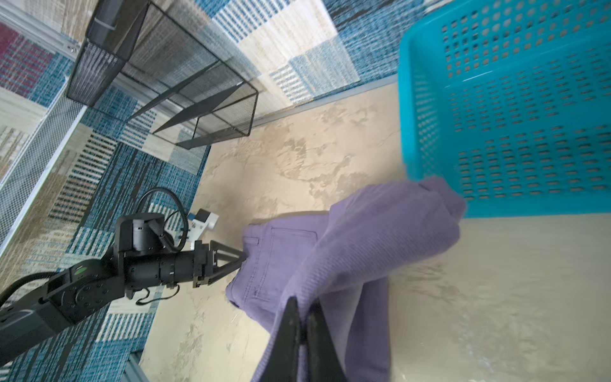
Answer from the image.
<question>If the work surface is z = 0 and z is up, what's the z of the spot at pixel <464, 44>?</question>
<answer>Its height is 2.3 inches.</answer>
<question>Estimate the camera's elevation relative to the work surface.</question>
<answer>It's 13.6 inches up.</answer>
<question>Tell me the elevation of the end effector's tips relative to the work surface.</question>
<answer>I'd estimate 10.1 inches.</answer>
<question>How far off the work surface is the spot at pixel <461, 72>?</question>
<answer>It's 0.8 inches up.</answer>
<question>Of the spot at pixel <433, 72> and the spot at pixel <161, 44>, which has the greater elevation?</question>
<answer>The spot at pixel <161, 44> is higher.</answer>
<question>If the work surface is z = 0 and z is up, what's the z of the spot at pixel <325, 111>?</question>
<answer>Its height is 0.0 inches.</answer>
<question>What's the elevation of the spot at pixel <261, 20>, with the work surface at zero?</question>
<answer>Its height is 7.6 inches.</answer>
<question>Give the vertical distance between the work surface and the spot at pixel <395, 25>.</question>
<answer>It's 2.8 inches up.</answer>
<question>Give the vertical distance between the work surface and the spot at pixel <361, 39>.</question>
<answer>It's 2.9 inches up.</answer>
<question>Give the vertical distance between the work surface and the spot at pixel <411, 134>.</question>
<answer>It's 4.2 inches up.</answer>
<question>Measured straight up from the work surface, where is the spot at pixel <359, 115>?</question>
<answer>It's 0.0 inches up.</answer>
